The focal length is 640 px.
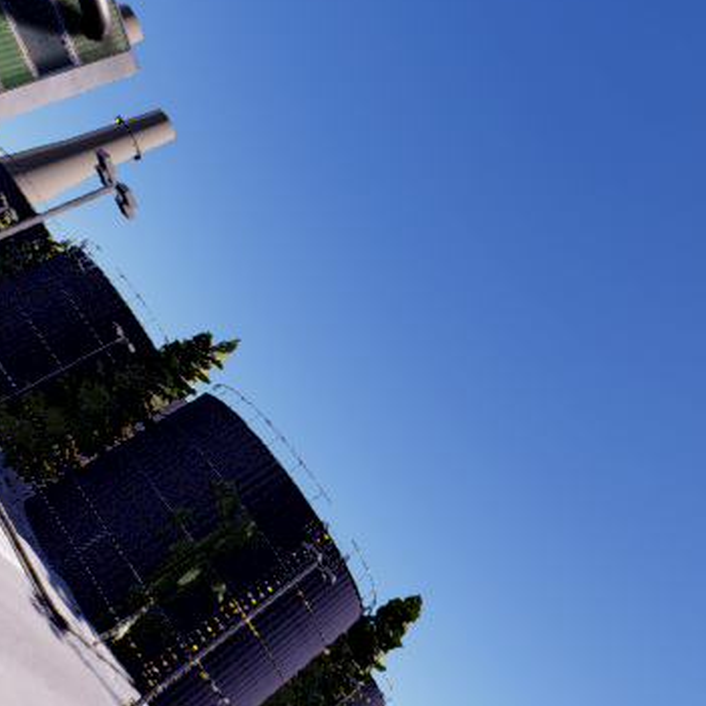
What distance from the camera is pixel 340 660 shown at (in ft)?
155

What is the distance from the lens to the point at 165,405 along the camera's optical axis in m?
46.7

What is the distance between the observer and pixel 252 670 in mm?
35316

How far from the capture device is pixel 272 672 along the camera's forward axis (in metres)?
36.6

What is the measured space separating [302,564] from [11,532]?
14.3 meters

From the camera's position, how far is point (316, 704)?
4430 cm

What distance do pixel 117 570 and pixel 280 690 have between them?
19149 mm

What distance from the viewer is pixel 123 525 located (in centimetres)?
3466

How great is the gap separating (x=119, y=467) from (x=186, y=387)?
8.82 m

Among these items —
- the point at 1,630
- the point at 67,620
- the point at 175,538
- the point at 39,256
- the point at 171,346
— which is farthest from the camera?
the point at 39,256

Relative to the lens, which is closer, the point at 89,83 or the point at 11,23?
the point at 11,23

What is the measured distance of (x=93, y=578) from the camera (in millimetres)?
30629

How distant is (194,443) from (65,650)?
14854mm

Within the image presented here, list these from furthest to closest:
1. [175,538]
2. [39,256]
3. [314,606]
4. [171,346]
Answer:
[39,256] → [171,346] → [314,606] → [175,538]

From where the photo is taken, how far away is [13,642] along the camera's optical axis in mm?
19231

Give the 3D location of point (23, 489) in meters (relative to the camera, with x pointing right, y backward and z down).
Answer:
(-20.91, -42.42, 8.93)

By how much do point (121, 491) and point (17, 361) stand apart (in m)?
16.3

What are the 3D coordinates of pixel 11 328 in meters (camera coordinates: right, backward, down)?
(-23.90, -47.54, -1.46)

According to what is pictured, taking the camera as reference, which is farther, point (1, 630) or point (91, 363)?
point (91, 363)

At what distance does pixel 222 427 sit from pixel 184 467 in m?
3.28

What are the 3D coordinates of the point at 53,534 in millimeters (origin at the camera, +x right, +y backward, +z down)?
(-15689, -34773, 9702)

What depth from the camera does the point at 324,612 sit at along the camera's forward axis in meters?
37.3

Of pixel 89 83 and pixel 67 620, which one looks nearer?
pixel 67 620
